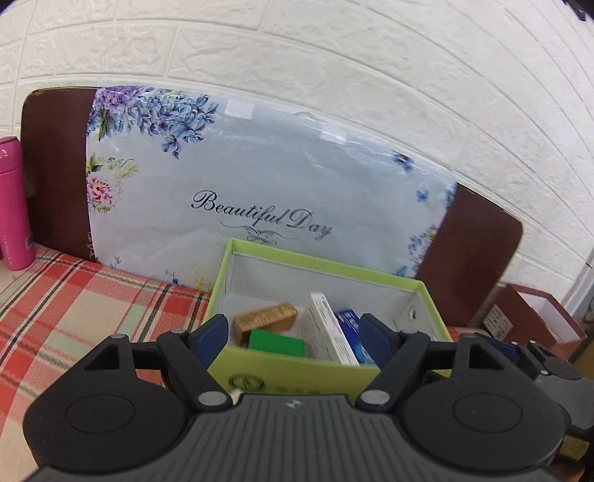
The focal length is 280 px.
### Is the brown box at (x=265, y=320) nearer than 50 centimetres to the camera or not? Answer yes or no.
Yes

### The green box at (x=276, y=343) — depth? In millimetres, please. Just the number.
287

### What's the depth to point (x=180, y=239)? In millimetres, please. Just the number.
338

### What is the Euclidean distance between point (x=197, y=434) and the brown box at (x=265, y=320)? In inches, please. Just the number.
10.8

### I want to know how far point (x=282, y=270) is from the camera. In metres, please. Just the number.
0.355

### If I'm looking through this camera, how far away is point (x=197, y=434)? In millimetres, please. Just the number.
46

